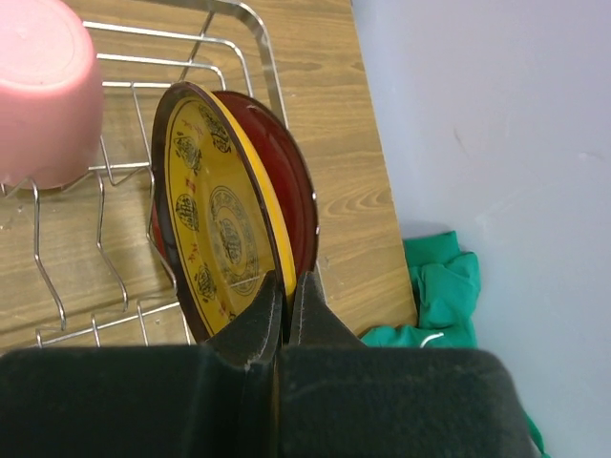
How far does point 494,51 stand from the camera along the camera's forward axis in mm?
394

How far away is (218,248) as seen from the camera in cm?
21.2

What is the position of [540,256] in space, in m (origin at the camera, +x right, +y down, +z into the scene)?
(0.252, 0.027, 0.403)

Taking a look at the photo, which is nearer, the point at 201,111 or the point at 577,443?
the point at 201,111

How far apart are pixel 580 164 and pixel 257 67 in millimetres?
332

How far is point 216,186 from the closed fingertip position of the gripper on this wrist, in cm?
7.8

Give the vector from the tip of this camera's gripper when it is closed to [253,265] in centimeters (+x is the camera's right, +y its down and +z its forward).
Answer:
(-2.1, -0.2, 3.6)

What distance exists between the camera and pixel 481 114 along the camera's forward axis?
1.369 feet

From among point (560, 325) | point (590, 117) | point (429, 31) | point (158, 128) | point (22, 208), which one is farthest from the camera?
point (429, 31)

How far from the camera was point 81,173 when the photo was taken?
24.3cm

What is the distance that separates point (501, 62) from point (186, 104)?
13.95 inches

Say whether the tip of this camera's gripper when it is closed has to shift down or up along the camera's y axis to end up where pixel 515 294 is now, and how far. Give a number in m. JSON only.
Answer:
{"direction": "down", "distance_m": 0.054}

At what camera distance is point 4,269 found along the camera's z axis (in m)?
0.246

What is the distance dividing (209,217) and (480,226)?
0.353 meters

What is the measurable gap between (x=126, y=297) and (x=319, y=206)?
209 mm

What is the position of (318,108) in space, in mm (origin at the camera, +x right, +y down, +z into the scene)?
(12, -138, 423)

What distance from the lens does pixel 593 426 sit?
402mm

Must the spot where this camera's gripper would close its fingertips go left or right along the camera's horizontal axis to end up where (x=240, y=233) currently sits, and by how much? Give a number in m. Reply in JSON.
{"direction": "left", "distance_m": 0.028}

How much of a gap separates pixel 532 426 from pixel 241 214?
0.472 metres

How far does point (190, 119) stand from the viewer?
0.624ft

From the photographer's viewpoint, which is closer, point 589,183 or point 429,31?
point 589,183

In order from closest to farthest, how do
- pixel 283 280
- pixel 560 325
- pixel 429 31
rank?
pixel 283 280, pixel 560 325, pixel 429 31

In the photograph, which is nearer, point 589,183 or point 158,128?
point 158,128

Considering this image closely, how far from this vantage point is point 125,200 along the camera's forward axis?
29.5 cm

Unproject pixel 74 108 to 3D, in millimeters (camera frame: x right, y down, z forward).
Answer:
(-110, -58, 175)

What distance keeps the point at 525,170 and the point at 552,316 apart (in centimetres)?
16.3

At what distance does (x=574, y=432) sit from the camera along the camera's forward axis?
0.419 meters
